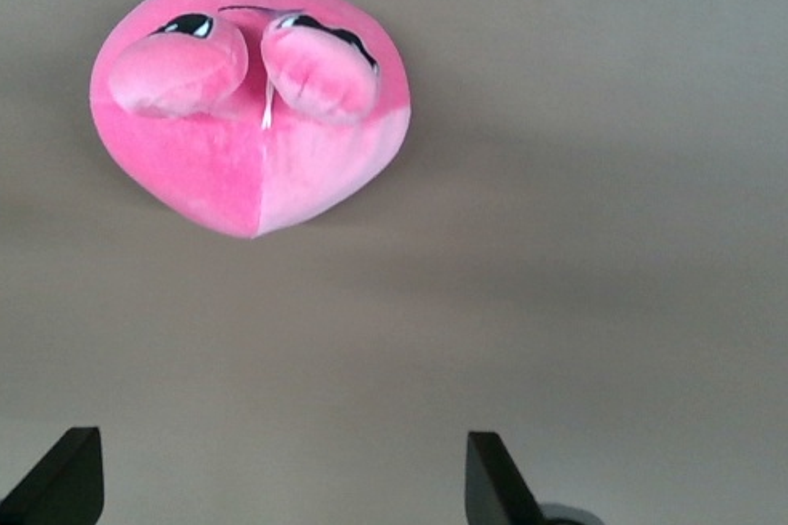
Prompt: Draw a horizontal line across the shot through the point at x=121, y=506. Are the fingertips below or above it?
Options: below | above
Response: above

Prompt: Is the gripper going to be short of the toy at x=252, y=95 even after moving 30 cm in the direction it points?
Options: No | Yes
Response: No

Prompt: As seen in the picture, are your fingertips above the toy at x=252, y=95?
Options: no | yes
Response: no

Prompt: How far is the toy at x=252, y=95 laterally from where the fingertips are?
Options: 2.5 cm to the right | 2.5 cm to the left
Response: 2.5 cm to the left

